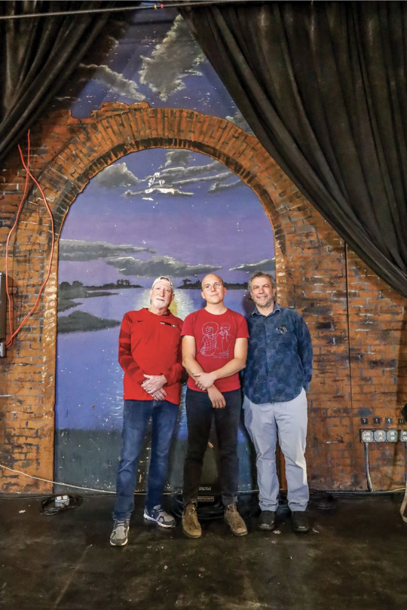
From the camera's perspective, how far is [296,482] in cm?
259

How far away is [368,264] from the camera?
2.91m

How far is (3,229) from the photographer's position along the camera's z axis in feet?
10.8

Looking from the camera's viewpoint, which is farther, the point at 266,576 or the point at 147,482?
the point at 147,482

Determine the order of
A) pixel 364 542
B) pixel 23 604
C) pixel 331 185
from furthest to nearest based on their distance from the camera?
pixel 331 185
pixel 364 542
pixel 23 604

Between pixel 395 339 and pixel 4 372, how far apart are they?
10.7 feet

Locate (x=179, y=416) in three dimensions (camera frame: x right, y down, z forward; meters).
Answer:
(-0.20, 0.93, 3.17)

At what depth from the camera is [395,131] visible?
3.03 meters

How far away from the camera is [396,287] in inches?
112

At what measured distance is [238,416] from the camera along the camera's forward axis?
262 centimetres

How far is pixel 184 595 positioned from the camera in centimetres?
189

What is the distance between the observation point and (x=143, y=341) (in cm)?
266

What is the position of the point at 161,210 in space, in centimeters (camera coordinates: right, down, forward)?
(-36, -82, 330)

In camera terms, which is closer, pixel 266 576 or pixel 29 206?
pixel 266 576

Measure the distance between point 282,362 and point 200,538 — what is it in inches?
48.6

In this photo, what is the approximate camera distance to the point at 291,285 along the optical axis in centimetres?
319

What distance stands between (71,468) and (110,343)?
1.06 metres

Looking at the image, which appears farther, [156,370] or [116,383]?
[116,383]

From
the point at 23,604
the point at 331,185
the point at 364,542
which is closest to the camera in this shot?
the point at 23,604

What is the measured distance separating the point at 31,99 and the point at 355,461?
3962 millimetres

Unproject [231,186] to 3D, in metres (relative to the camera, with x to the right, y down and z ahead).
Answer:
(0.25, -1.02, 3.30)

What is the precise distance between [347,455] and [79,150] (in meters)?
3.41

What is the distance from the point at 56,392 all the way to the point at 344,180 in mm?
2904
